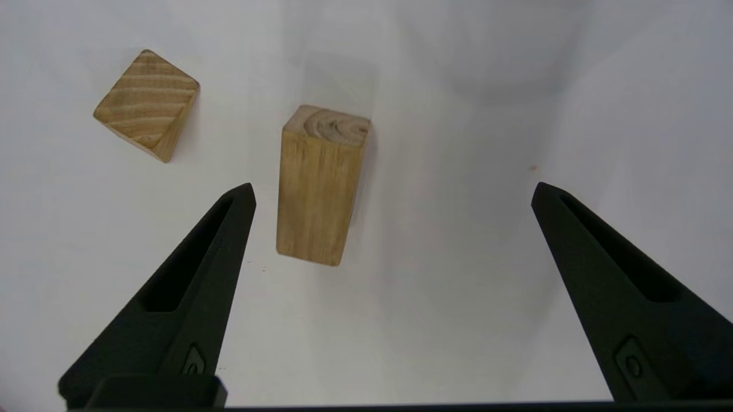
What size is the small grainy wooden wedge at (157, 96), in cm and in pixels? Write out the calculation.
Real size: about 3.6 cm
Edges: (128, 141), (177, 67)
Apparent size = sqrt((177 - 128)^2 + (141 - 67)^2) = 89 px
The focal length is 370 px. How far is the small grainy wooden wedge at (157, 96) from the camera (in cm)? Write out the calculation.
Distance from the camera = focal length * real size / apparent size = 370 * 3.6 / 89 = 15.0 cm
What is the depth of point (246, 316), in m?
0.24
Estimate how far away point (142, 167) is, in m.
0.18
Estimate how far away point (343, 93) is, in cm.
15.1
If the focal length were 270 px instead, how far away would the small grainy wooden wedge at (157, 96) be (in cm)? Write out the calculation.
Distance from the camera = focal length * real size / apparent size = 270 * 3.6 / 89 = 10.9 cm
